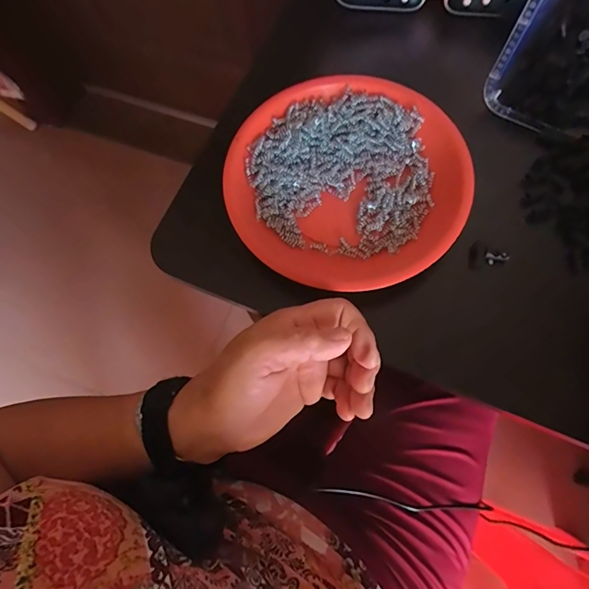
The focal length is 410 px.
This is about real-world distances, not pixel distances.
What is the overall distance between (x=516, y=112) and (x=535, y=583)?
1.888 feet

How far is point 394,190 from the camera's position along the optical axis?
347 millimetres

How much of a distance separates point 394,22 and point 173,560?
0.497 m

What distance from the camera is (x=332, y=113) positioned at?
35.6 cm

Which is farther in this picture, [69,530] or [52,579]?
[69,530]

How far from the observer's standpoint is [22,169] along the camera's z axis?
1.402 metres

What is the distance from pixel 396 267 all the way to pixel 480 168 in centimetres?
14.4

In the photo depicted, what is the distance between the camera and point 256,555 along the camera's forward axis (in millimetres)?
267

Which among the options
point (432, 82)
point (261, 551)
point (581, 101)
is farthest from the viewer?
point (432, 82)

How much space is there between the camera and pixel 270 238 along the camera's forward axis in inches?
13.18

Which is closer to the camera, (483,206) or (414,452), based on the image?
(483,206)

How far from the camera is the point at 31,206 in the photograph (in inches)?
55.44

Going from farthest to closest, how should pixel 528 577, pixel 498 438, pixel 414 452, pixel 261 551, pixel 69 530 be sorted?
pixel 498 438 → pixel 528 577 → pixel 414 452 → pixel 261 551 → pixel 69 530

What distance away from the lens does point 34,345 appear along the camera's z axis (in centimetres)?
161.9

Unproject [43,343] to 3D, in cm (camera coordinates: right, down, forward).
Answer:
(-98.8, 19.4, 162.2)

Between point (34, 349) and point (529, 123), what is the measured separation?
5.922ft

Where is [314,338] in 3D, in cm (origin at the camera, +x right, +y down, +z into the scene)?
(1.1, 2.5, 23.6)

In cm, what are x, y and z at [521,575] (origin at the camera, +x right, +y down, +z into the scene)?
(30.4, 37.6, 55.2)

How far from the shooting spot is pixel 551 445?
1008 millimetres

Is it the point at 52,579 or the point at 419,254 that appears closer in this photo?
the point at 52,579

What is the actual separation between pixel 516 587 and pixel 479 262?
494mm

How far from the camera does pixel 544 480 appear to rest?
1.002 meters

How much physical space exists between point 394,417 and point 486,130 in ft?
0.975
